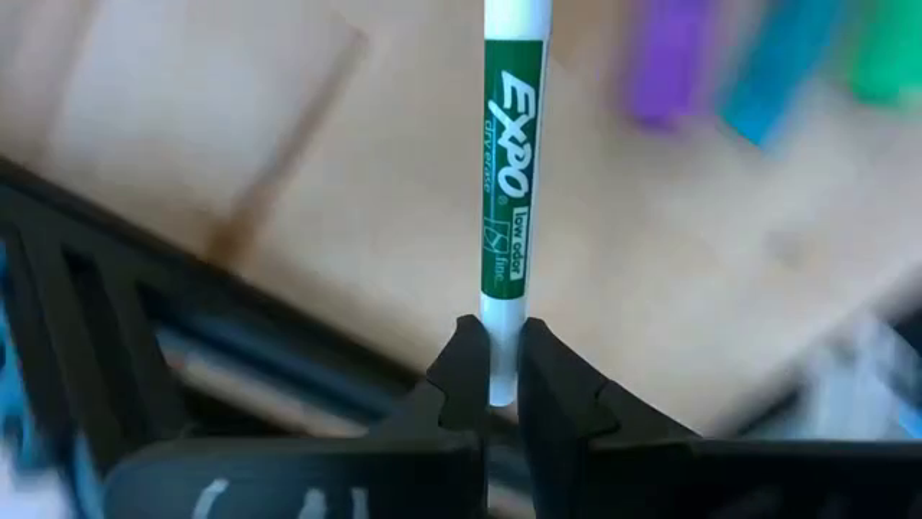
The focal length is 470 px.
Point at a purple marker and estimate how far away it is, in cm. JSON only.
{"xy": [670, 36], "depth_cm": 10.6}
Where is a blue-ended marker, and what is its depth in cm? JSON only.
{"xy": [798, 26], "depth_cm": 10.8}
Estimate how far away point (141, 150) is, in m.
0.133
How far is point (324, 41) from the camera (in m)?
0.118
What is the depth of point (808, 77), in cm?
12.0
